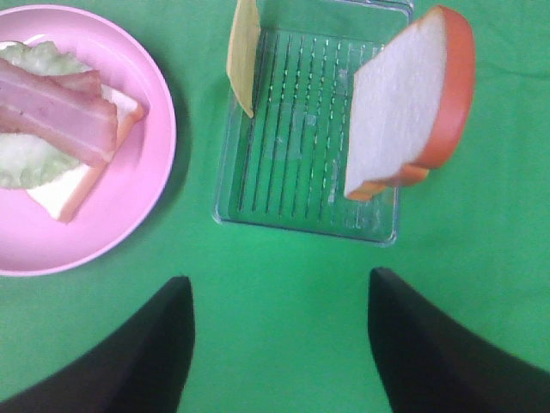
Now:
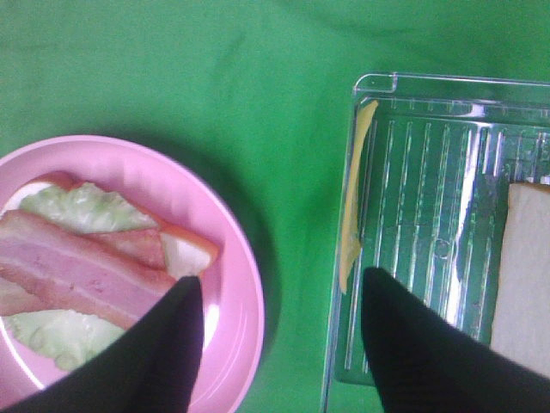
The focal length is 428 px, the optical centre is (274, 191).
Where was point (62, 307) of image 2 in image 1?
[9, 129]
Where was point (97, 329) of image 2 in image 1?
[35, 151]
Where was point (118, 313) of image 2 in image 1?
[56, 134]
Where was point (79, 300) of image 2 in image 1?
[25, 123]
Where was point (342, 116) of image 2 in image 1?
hidden
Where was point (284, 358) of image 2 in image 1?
[190, 197]
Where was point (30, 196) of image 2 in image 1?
[1, 49]
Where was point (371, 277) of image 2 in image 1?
on the gripper
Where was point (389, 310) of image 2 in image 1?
on the gripper
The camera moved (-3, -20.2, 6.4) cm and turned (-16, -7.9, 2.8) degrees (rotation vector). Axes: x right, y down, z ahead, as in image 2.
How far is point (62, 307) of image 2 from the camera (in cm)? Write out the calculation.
Match in image 1: (9, 129)
Lens distortion: small
Corrected for the turn = (9, 129) rotated by (16, 7.9, -2.8) degrees = (63, 20)
Parallax in y = 20 - 307 = -287 px
Pixels from centre = 20 - 191 = -171 px
Depth = (focal length * move down - pixels from centre * move ahead) / parallax = (428 * (-20.2) - (-171) * 6.4) / (-287) = (-8645.6 - (-1094.4)) / (-287) = -7551.2 / (-287) = 26.3 cm
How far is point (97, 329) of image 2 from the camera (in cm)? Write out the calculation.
Match in image 1: (35, 151)
Lens distortion: small
Corrected for the turn = (35, 151) rotated by (16, 7.9, -2.8) degrees = (91, 41)
Parallax in y = 41 - 329 = -288 px
Pixels from centre = 41 - 191 = -150 px
Depth = (focal length * move down - pixels from centre * move ahead) / parallax = (428 * (-20.2) - (-150) * 6.4) / (-288) = (-8645.6 - (-960)) / (-288) = -7685.6 / (-288) = 26.7 cm
